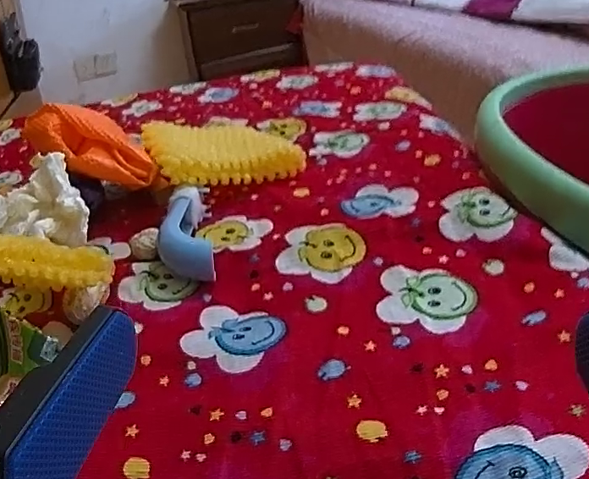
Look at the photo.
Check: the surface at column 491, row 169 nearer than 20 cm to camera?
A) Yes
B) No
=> B
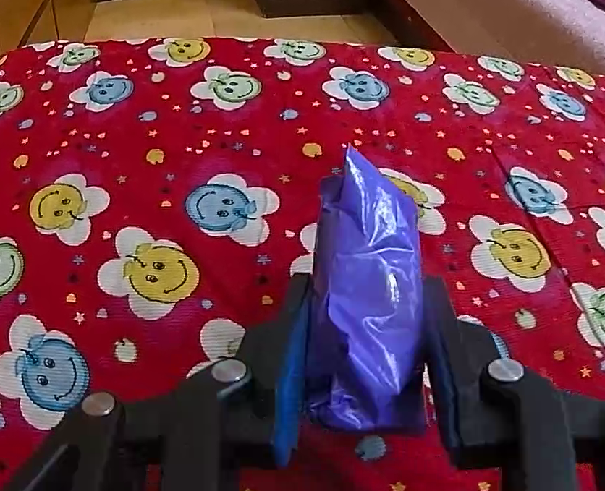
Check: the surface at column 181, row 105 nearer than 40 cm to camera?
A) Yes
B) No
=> A
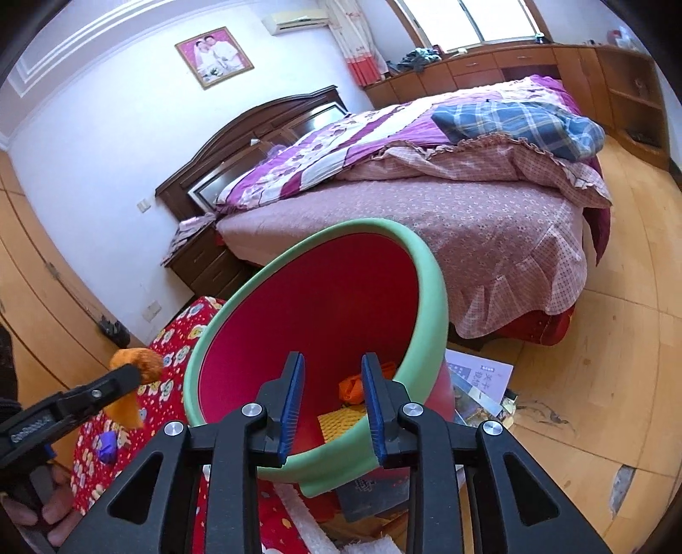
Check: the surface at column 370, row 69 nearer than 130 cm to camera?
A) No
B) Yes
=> A
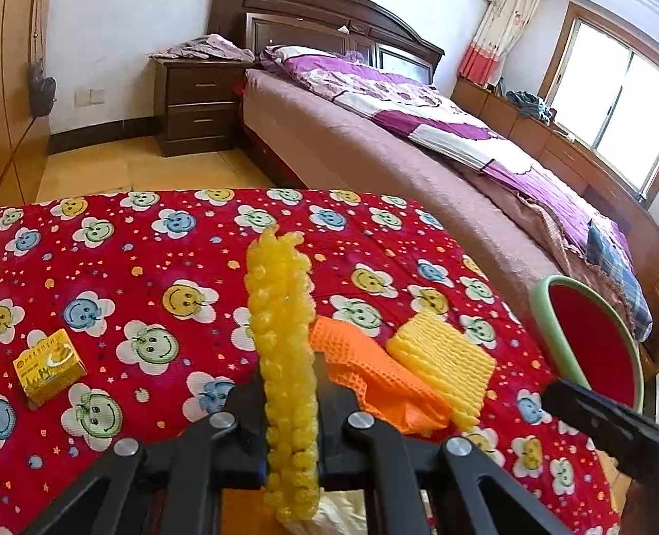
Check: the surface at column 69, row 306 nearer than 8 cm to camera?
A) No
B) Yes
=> A
